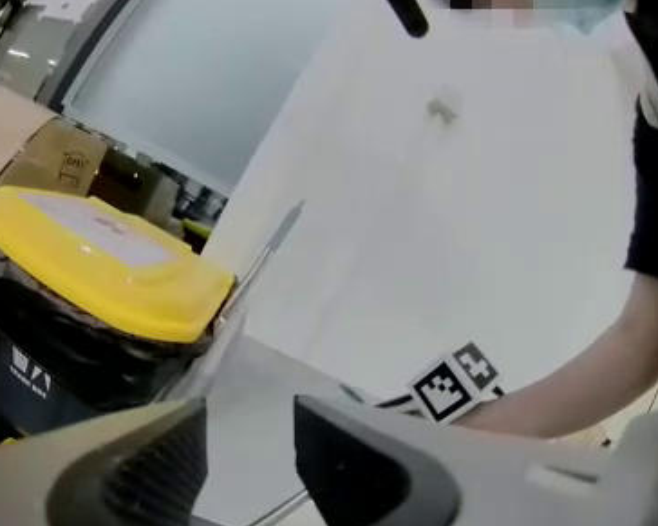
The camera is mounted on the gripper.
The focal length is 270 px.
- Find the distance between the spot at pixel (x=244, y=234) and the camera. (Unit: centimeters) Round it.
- Approx. 58 cm.
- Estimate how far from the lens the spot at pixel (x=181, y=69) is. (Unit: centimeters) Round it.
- Approx. 79 cm.
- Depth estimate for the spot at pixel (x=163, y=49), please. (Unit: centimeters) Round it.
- Approx. 76 cm.
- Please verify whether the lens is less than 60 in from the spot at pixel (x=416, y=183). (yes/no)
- Yes.
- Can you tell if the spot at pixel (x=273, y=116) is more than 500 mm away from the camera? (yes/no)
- Yes.
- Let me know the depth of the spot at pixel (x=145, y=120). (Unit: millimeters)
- Approx. 774 mm.
